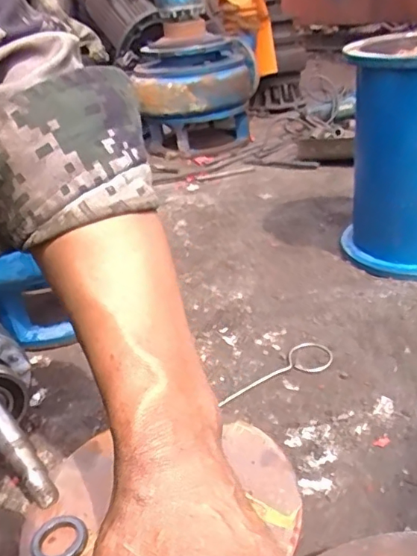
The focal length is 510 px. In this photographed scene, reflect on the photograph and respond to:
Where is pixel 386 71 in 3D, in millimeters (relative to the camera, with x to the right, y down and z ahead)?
(240, -274, 713)

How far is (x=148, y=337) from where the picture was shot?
0.256 metres

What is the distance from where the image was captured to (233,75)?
147.5 cm

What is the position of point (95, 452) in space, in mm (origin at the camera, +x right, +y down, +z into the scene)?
(-110, 171, 493)

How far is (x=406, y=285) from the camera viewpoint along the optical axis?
0.785 meters

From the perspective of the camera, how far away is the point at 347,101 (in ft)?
5.599

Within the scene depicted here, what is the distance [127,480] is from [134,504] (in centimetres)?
1.2

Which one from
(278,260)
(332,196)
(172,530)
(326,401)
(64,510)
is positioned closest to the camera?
(172,530)

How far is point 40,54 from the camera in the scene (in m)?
0.289

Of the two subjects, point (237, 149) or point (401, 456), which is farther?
point (237, 149)

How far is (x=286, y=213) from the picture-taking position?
3.655ft

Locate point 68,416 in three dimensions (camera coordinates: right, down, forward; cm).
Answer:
(-17.3, 17.3, 63.3)

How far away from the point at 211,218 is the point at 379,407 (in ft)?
2.255

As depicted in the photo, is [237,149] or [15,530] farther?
[237,149]

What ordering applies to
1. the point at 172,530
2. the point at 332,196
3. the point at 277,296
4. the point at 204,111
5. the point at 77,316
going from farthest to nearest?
the point at 204,111 > the point at 332,196 > the point at 277,296 > the point at 77,316 > the point at 172,530

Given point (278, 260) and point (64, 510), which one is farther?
point (278, 260)

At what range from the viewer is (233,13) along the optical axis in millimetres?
1784

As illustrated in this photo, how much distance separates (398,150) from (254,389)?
0.444 m

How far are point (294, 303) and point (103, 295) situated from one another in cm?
55.6

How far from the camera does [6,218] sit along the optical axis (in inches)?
11.59

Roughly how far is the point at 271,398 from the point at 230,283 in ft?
1.038

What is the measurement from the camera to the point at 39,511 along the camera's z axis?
0.440 metres

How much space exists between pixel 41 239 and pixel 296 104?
5.797 feet
